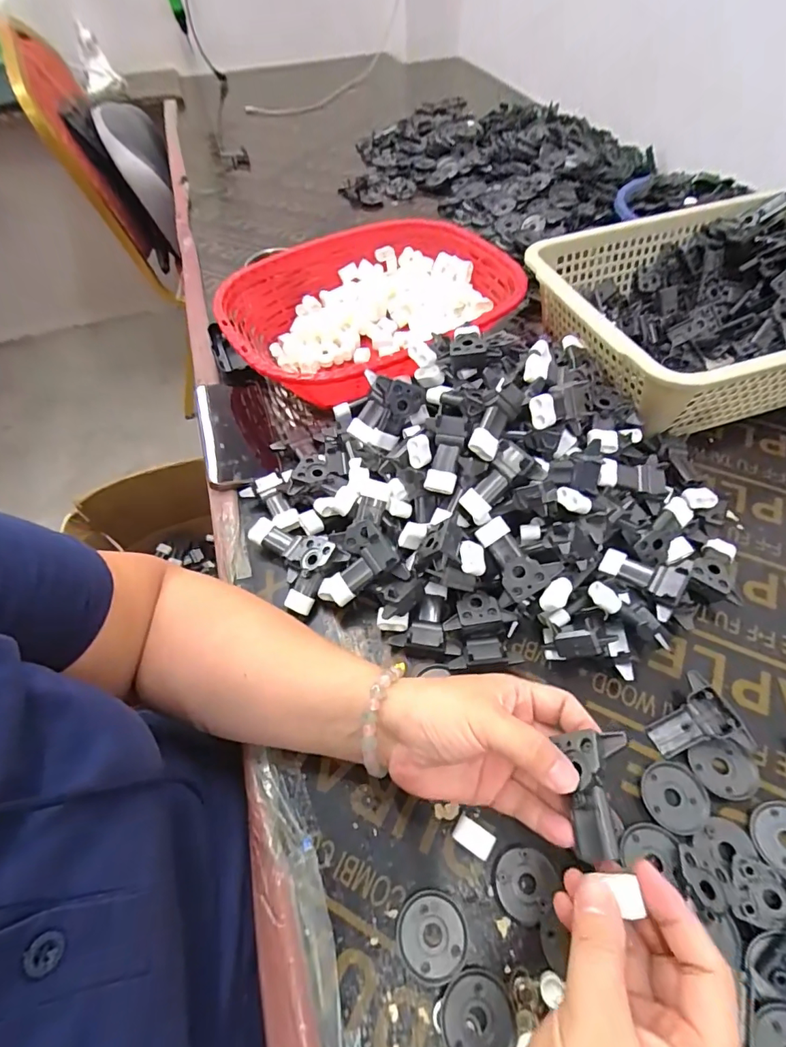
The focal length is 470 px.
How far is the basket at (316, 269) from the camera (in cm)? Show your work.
Endpoints: (243, 359), (493, 245)
Physical size ≈ 34.6 cm
Size in pixels = √((493 - 243)² + (359 - 245)²) = 275 px
Distance from the camera = focal length · physical size / size in pixels = 470 · 34.6 / 275 = 59.1 cm
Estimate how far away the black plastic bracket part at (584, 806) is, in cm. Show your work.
Endpoints: (585, 729), (612, 863)
Physical size ≈ 7.4 cm
Size in pixels = √((612 - 585)² + (863 - 729)²) = 137 px
Distance from the camera = focal length · physical size / size in pixels = 470 · 7.4 / 137 = 25.4 cm
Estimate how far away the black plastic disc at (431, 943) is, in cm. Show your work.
Endpoints: (431, 890), (431, 985)
Physical size ≈ 5.9 cm
Size in pixels = 985 - 890 = 95 px
Distance from the camera = focal length · physical size / size in pixels = 470 · 5.9 / 95 = 29.2 cm
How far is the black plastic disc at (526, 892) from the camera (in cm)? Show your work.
Endpoints: (527, 847), (527, 927)
Physical size ≈ 5.2 cm
Size in pixels = 927 - 847 = 80 px
Distance from the camera = focal length · physical size / size in pixels = 470 · 5.2 / 80 = 30.6 cm
